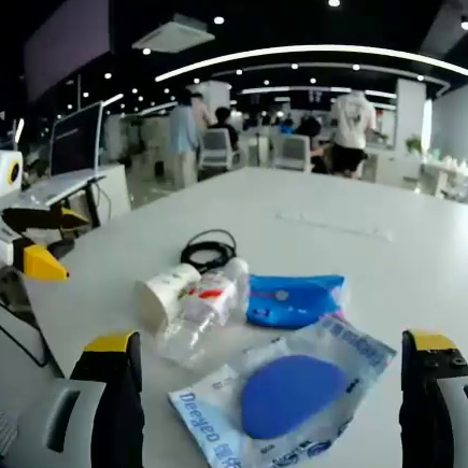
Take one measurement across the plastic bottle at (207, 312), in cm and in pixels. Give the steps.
Actual size ≈ 5.5 cm
Edges: (187, 295), (223, 325)
Size in pixels = √((223 − 187)² + (325 − 295)²) = 47 px
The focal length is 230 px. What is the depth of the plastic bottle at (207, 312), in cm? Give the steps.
Distance from the camera = focal length × actual size / size in pixels = 230 × 5.5 / 47 = 26.9 cm
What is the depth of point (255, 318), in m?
0.28
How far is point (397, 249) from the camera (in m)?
0.45
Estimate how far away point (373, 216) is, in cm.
61.5
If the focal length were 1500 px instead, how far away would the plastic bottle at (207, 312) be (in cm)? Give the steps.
Distance from the camera = focal length × actual size / size in pixels = 1500 × 5.5 / 47 = 175.5 cm
